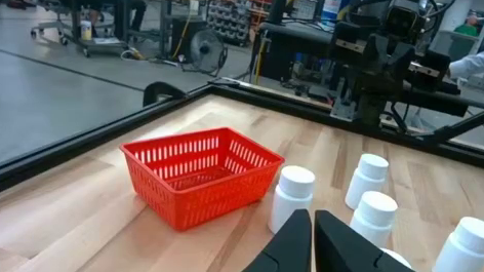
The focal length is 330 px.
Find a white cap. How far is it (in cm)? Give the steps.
Location: (296, 177)
Opposite edges: (280, 178), (312, 185)
Span in pixels = √((312 - 280)² + (185 - 178)²) = 33 px
True span ≈ 3.5 cm
Distance from the camera = focal length · true span / span in pixels = 330 · 3.5 / 33 = 35.0 cm
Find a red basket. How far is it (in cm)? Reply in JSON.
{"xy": [201, 172], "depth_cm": 49.5}
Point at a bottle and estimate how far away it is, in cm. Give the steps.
Location: (292, 198)
Opposite edges: (274, 197), (310, 204)
Span in pixels = √((310 - 274)² + (204 - 197)²) = 37 px
True span ≈ 3.9 cm
Distance from the camera = focal length · true span / span in pixels = 330 · 3.9 / 37 = 34.8 cm
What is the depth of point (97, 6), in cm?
355.9
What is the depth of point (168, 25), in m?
3.532
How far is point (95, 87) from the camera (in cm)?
249.5
